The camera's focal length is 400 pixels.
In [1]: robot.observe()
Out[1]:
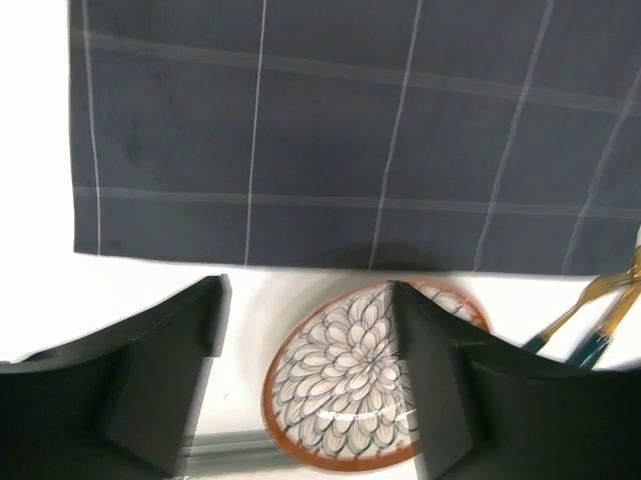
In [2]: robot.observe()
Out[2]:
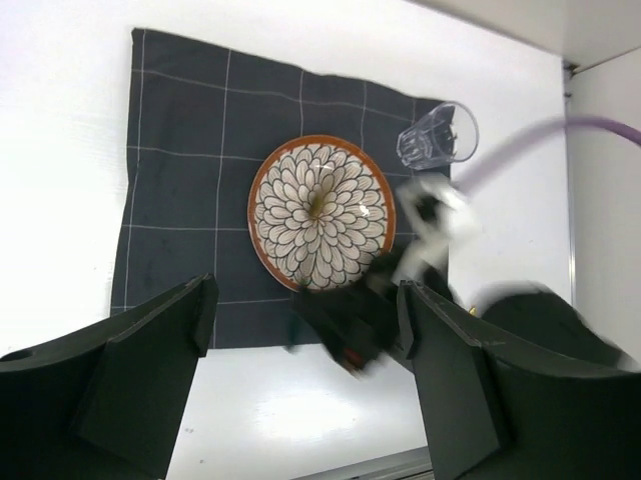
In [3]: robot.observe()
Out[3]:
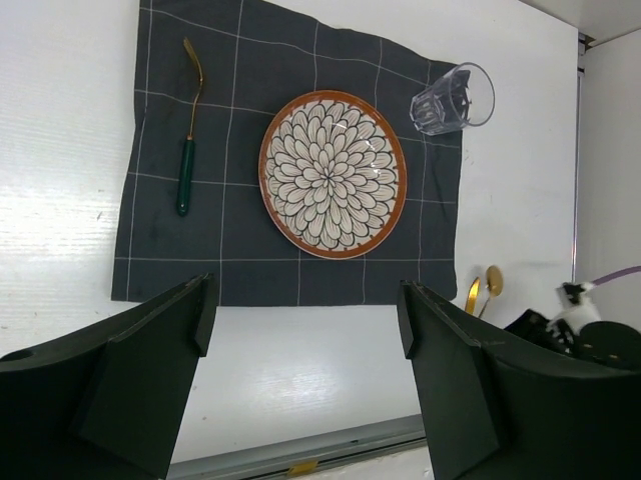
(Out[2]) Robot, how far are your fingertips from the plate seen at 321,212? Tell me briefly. About 38.2 centimeters straight-line.
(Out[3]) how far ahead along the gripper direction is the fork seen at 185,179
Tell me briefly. About 24.4 centimeters.
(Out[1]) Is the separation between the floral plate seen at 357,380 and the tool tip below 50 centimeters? Yes.
